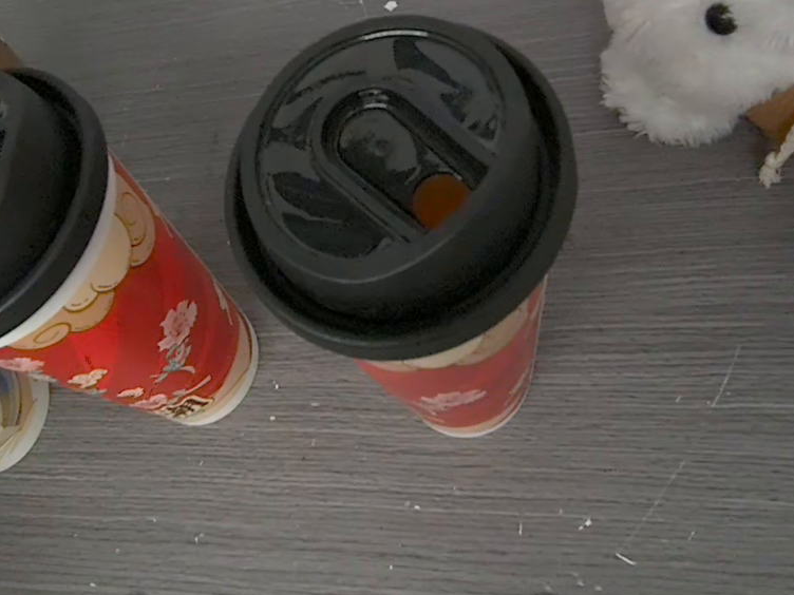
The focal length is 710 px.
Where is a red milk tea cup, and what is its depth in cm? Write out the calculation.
Position in the image: (404, 159)
Edges: (358, 361), (443, 22)
Apparent size = √((443 - 358)² + (361 - 22)²) = 349 px
Real size ≈ 8.0 cm
Depth = focal length · real size / apparent size = 710 · 8.0 / 349 = 16.3 cm
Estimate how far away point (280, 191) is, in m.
0.17
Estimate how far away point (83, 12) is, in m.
0.51
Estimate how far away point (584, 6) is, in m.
0.39
